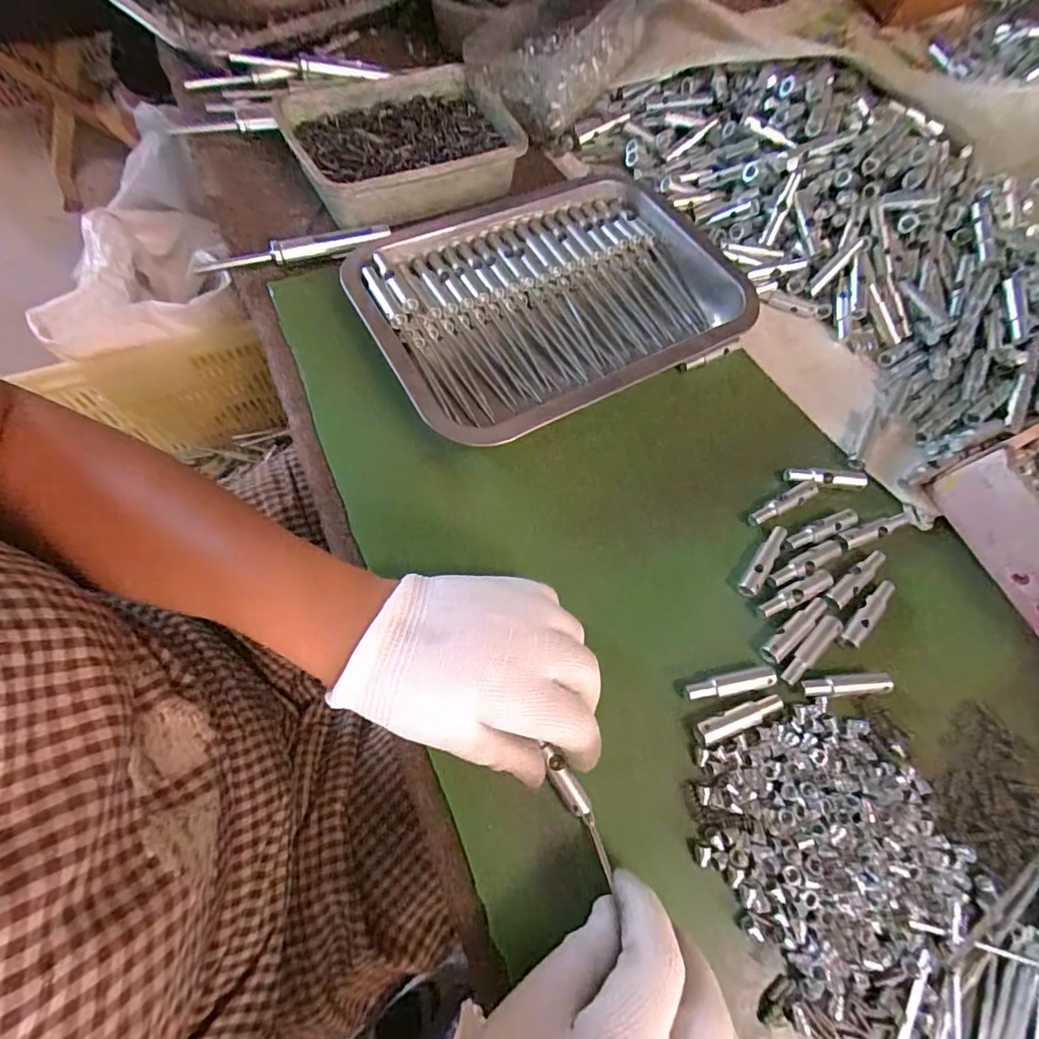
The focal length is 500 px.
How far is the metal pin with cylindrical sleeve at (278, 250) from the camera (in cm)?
37.8
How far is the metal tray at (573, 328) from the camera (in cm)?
36.1
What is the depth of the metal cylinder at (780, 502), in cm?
32.5
